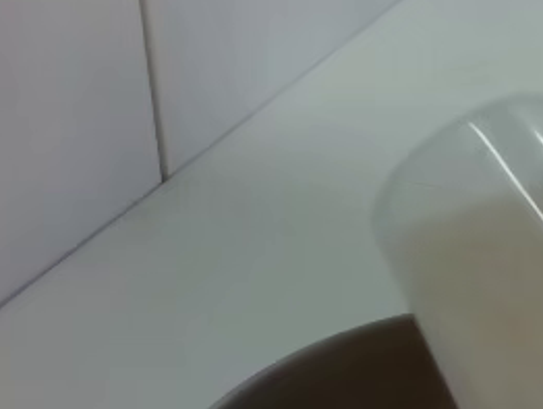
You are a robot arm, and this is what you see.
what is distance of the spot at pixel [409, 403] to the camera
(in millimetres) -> 371 mm
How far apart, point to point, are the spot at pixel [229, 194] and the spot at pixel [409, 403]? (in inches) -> 9.8 in
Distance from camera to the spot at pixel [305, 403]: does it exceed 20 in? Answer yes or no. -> no
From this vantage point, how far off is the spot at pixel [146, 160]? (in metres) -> 0.594 m
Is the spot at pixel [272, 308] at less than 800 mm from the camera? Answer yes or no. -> yes
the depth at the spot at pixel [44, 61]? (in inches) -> 20.3 in
